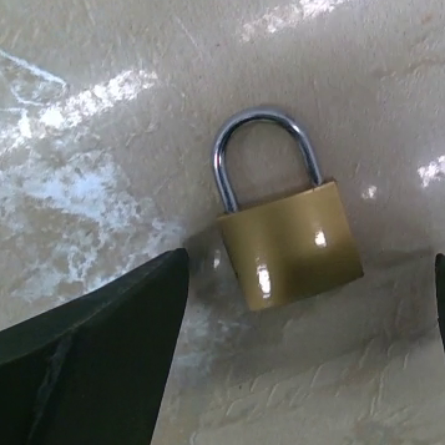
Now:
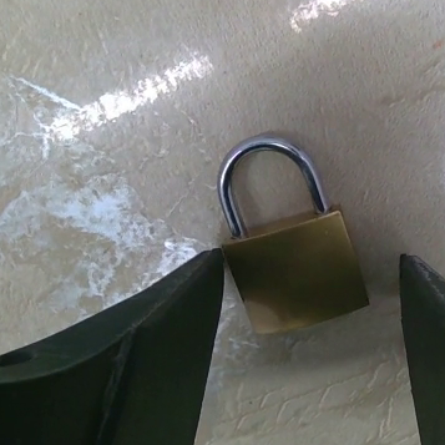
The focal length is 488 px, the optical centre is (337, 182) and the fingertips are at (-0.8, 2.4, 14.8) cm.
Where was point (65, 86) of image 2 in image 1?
[47, 58]
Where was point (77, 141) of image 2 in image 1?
[60, 116]
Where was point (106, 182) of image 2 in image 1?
[90, 159]
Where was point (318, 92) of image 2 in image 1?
[311, 66]
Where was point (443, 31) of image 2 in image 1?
[431, 7]
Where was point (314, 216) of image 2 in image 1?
[309, 187]
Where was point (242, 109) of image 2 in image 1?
[235, 82]
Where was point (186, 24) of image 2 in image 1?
out of view
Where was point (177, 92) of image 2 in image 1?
[168, 65]
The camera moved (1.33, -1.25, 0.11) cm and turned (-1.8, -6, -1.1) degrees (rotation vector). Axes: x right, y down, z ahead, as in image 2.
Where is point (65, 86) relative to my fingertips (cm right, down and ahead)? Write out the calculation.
Same point in image 1: (47, 58)
Lens distortion: small
With the camera's turn undone = (47, 58) rotated by (1.8, 6, 1.1) degrees = (113, 44)
Parallax in x = 113 - 65 = 48 px
Pixels from centre = 113 - 337 = -224 px
Depth = (focal length * move right - pixels from centre * move ahead) / parallax = (488 * 1.33 - (-224) * 0.11) / 48 = (649.04 - (-24.64)) / 48 = 673.68 / 48 = 14.0 cm
Right of the camera = (x - centre x) * depth / focal length = (65 - 337) * 14.0 / 488 = -7.8 cm
Down from the camera = (y - centre y) * depth / focal length = (86 - 182) * 14.0 / 488 = -2.8 cm
From the fingertips = (right, down, depth) - fingertips = (-7.8, -2.8, 14.0) - (-0.8, 2.4, 14.8) = (-7.0, -5.2, -0.8) cm
Between the fingers? no
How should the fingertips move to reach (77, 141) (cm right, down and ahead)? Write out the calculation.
Same point in image 1: (60, 116)
Lens distortion: small
With the camera's turn undone = (60, 116) rotated by (1.8, 6, 1.1) degrees = (124, 99)
Parallax in x = 124 - 77 = 47 px
Pixels from centre = 124 - 337 = -213 px
Depth = (focal length * move right - pixels from centre * move ahead) / parallax = (488 * 1.33 - (-213) * 0.11) / 47 = (649.04 - (-23.43)) / 47 = 672.47 / 47 = 14.3 cm
Right of the camera = (x - centre x) * depth / focal length = (77 - 337) * 14.3 / 488 = -7.6 cm
Down from the camera = (y - centre y) * depth / focal length = (141 - 182) * 14.3 / 488 = -1.2 cm
From the fingertips = (right, down, depth) - fingertips = (-7.6, -1.2, 14.3) - (-0.8, 2.4, 14.8) = (-6.8, -3.6, -0.5) cm
Between the fingers? no
